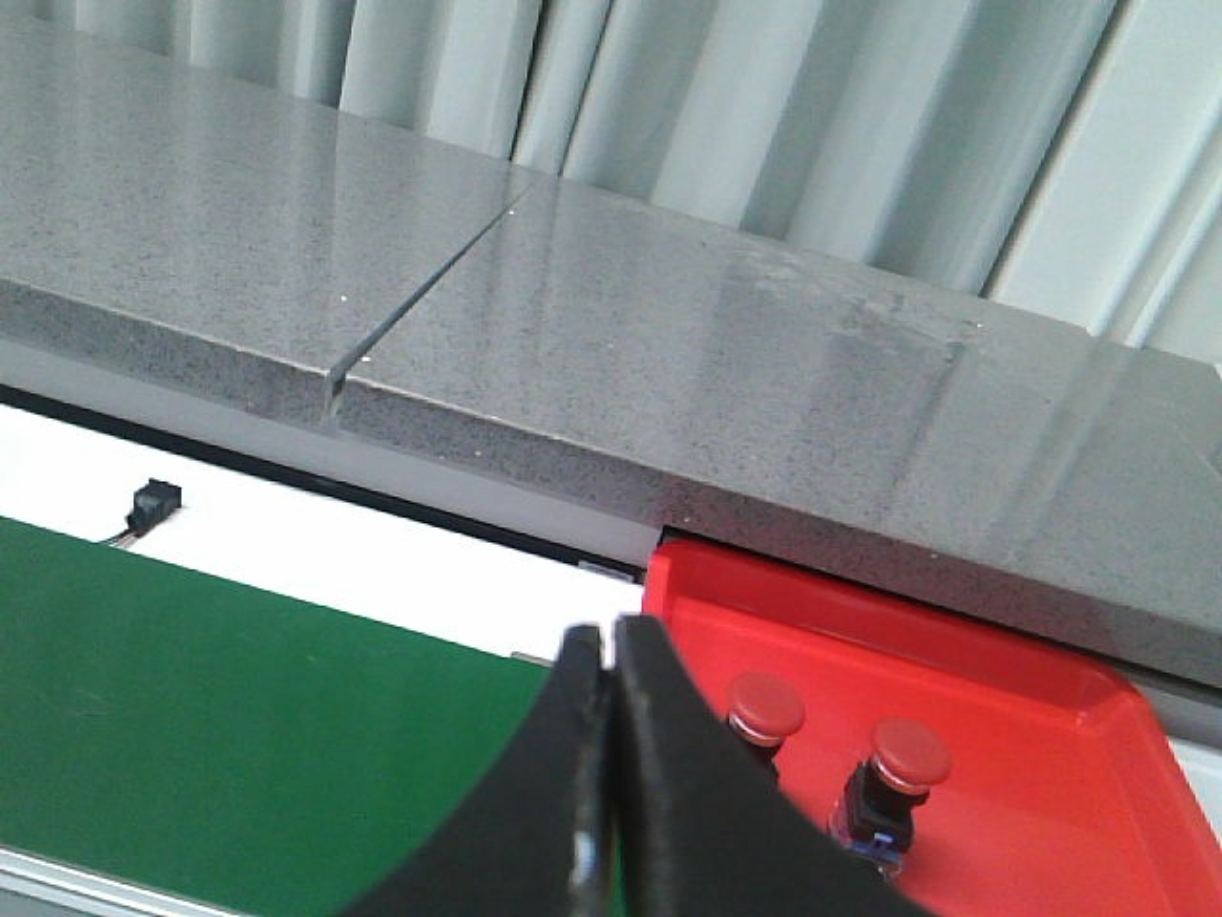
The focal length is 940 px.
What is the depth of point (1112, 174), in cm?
105.0
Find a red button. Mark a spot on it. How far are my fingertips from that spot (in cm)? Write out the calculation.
Where the fingertips would meet: at (629, 695), depth ≈ 11.7 cm
Red button: at (766, 705), depth ≈ 43.5 cm
Ahead = object depth − fingertip depth = 43.5 − 11.7 = 31.8 cm
Right of the fingertips ≈ 7.1 cm
Down from the fingertips ≈ 9.2 cm
Straight-line distance = √(ahead² + right² + down²) = √(31.8² + 7.1² + 9.2²) = 33.9 cm
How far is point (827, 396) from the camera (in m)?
0.731
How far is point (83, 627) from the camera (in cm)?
39.2
